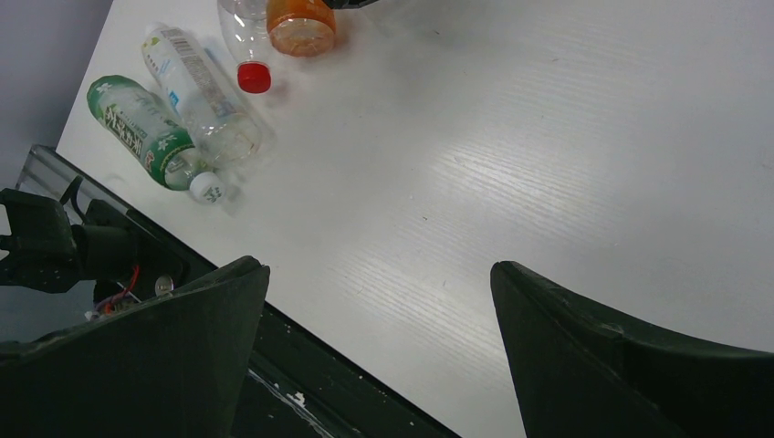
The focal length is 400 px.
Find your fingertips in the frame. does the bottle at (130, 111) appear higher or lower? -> higher
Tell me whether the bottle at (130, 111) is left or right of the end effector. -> left
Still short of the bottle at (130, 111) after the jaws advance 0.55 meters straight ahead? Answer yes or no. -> no
